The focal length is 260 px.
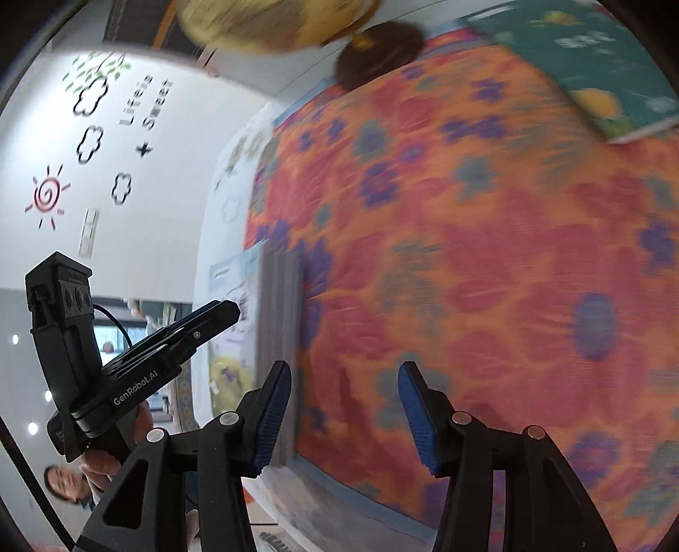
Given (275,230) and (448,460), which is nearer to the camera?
(448,460)

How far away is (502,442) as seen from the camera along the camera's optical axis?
0.062 m

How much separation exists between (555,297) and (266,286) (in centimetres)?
20.6

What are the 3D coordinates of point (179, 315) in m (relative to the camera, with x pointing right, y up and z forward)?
(-1.019, -0.096, 1.412)

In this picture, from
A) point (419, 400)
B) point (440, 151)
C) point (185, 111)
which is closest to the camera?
point (419, 400)

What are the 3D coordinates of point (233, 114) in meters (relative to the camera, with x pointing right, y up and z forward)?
(-0.741, 1.254, 1.334)

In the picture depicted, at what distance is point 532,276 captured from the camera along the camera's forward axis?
10.4 centimetres

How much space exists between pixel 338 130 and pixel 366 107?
3.5 cm

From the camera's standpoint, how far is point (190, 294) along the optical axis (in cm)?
135.1

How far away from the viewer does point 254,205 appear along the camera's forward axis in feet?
1.031

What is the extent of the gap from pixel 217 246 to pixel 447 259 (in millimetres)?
430

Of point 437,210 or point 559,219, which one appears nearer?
point 559,219

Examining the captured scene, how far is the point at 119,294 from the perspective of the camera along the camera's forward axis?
3.455 feet

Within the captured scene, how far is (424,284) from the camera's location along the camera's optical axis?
147 millimetres

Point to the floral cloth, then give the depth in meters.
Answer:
(488,255), 0.121 meters

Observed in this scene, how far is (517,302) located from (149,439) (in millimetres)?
160

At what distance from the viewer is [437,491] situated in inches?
4.82

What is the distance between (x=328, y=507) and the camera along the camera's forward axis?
18.5 centimetres
